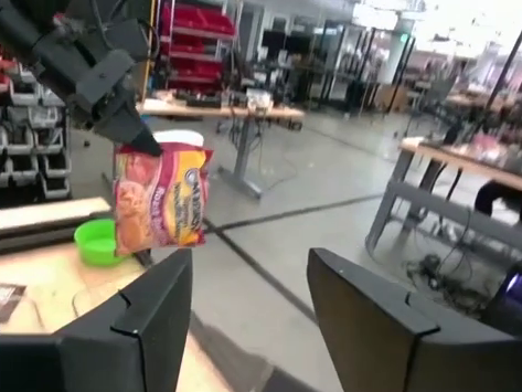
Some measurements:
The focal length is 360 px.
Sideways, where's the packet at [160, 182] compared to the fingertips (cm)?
7.1 to the left

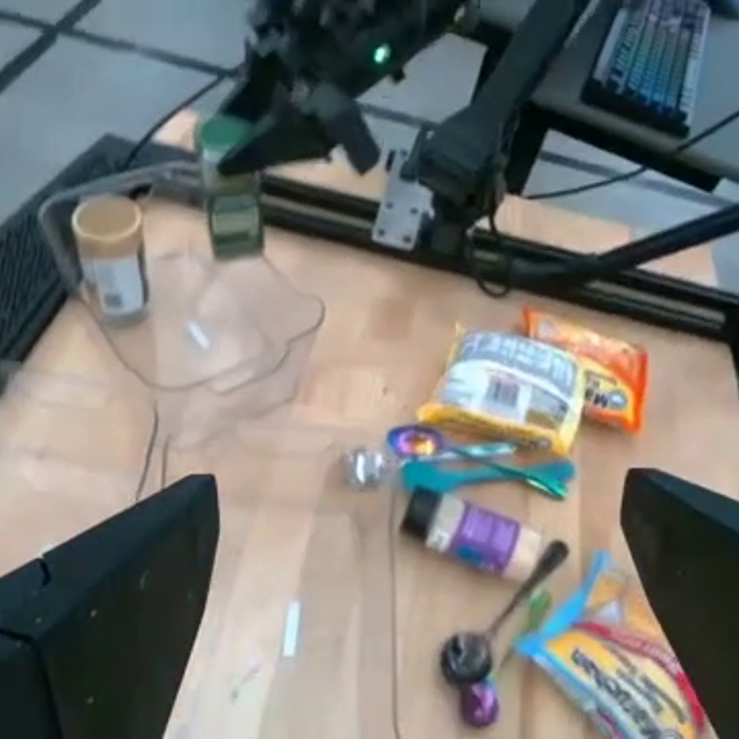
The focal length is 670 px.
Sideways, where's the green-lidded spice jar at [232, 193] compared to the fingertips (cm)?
10.4 to the left

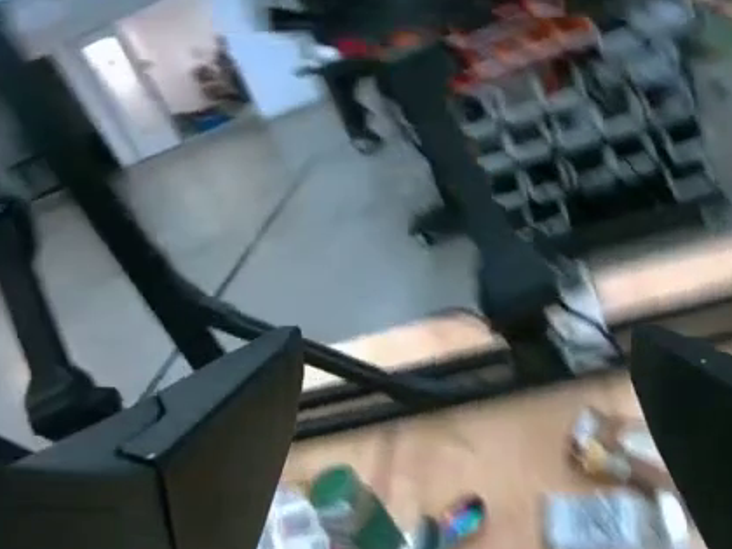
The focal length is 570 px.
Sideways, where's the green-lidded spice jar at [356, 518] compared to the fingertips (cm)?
5.6 to the left

